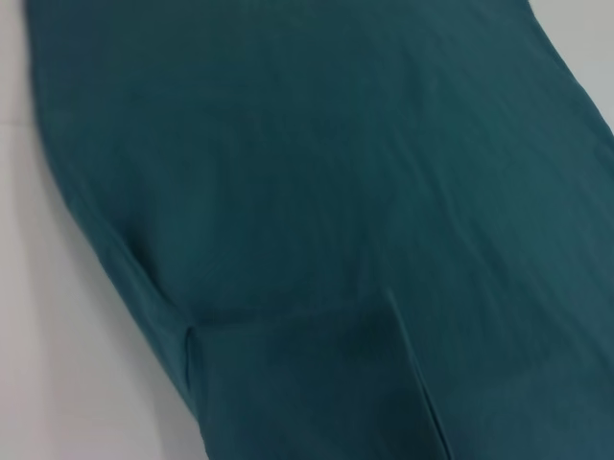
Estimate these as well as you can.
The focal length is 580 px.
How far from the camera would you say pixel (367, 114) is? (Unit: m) I'd say 0.412 m.
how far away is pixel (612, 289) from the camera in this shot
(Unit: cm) Depth: 41.9 cm.
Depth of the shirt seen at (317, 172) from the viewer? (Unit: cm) The depth is 35.9 cm.
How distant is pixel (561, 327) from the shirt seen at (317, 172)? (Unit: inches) I get 7.2 in.
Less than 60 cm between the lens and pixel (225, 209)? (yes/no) Yes.
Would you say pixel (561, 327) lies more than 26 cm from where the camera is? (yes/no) Yes.
